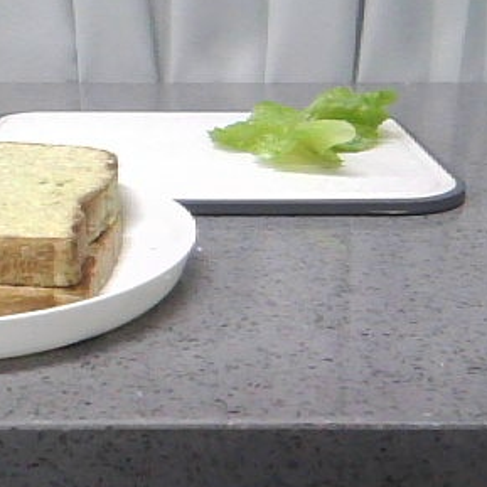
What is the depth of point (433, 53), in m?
0.849
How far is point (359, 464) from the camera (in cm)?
26.3
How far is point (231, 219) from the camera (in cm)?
44.2
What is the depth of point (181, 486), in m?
0.267
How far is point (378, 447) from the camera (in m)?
0.261
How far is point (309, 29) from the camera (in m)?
0.820
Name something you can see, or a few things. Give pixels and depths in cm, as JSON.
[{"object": "green lettuce leaf", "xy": [341, 120], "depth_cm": 55.1}, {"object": "white round plate", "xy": [157, 240], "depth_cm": 39.8}]
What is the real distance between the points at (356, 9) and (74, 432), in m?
0.690
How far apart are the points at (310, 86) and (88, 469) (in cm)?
65.8
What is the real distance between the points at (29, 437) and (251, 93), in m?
0.664
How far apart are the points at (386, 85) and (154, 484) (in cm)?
67.7
